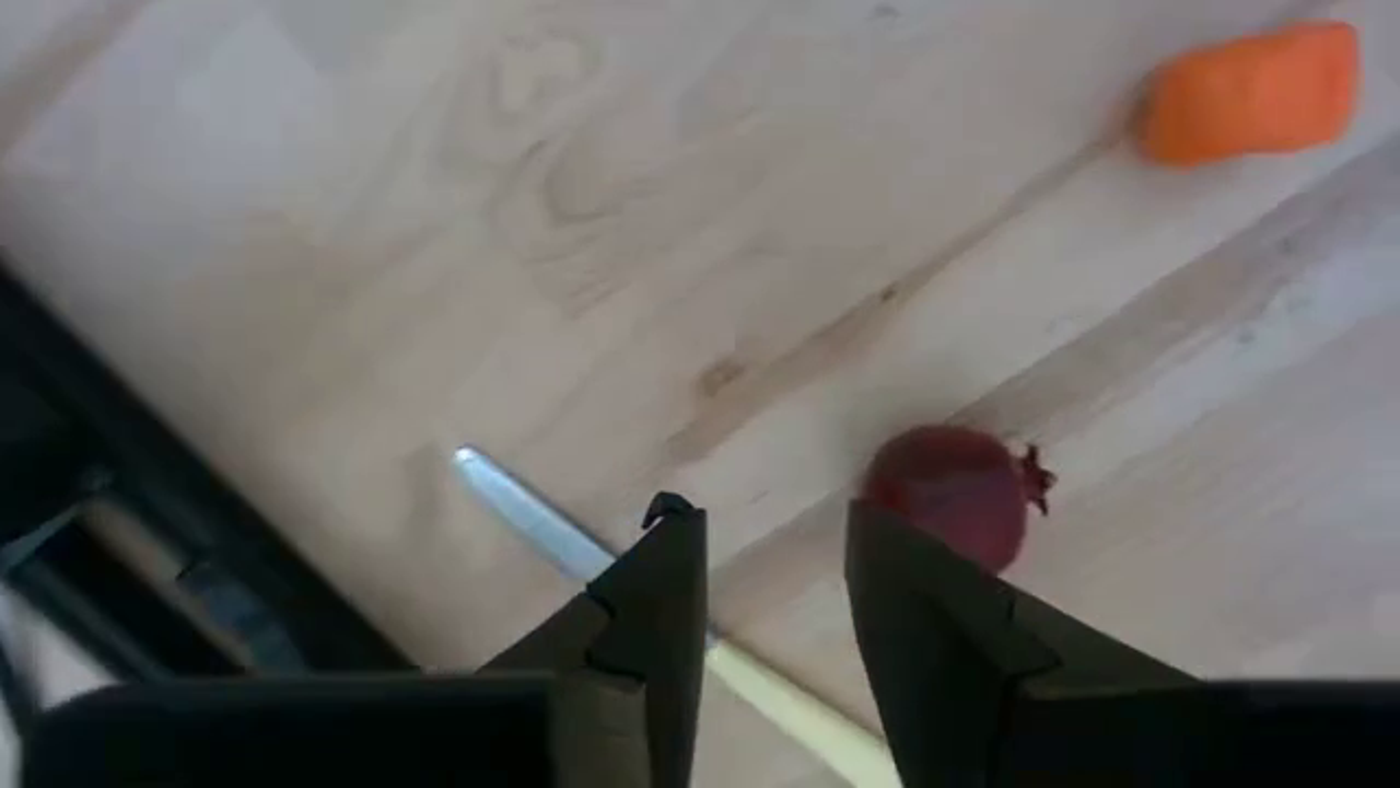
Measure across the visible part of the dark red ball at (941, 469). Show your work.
True size ≈ 4.5 cm
Opposite edges: (888, 440), (1027, 518)
Size in pixels = sqrt((1027 - 888)^2 + (518 - 440)^2) = 159 px
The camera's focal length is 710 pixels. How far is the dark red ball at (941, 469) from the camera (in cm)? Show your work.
Depth = focal length * true size / size in pixels = 710 * 4.5 / 159 = 20.1 cm
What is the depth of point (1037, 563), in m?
0.247
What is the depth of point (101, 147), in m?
0.209
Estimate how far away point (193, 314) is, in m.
0.225
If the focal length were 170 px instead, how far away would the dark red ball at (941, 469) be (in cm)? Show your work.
Depth = focal length * true size / size in pixels = 170 * 4.5 / 159 = 4.8 cm
